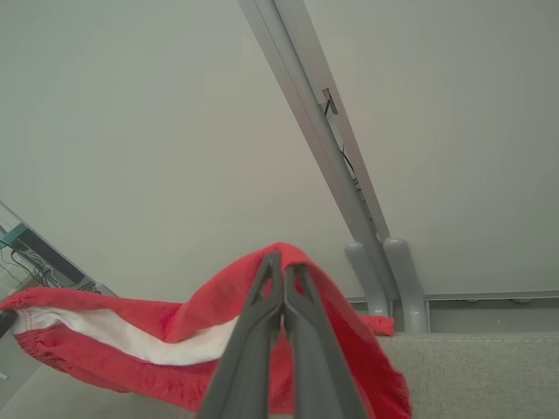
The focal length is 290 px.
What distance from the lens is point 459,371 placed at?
19.7 cm

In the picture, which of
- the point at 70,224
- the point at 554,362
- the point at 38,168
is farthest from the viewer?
the point at 70,224

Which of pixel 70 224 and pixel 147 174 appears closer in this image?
pixel 147 174

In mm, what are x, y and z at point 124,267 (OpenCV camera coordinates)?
(-492, 186, 891)

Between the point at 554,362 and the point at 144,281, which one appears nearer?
the point at 554,362

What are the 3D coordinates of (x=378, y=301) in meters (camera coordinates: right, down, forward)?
(0.199, 0.185, 0.560)

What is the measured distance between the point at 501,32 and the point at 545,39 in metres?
0.041

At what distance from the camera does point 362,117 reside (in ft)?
1.267

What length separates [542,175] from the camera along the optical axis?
35.1 cm

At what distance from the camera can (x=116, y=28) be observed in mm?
418

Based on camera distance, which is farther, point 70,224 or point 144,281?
point 144,281

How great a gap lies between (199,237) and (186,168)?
19.0cm

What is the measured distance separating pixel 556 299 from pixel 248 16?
63.0 centimetres

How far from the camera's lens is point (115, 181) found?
63.3cm

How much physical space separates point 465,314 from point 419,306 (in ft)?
0.252

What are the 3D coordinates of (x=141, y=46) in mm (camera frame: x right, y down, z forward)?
(-198, -233, 423)

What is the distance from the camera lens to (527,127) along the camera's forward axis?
0.327 m

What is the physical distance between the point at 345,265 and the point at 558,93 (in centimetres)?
39.7

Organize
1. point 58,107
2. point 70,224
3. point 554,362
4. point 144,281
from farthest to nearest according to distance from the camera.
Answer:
point 144,281 > point 70,224 > point 58,107 > point 554,362

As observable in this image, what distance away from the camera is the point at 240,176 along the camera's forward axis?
0.516m

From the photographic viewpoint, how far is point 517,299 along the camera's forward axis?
18.87 inches

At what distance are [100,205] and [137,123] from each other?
12.14 inches

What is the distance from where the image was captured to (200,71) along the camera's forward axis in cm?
42.0
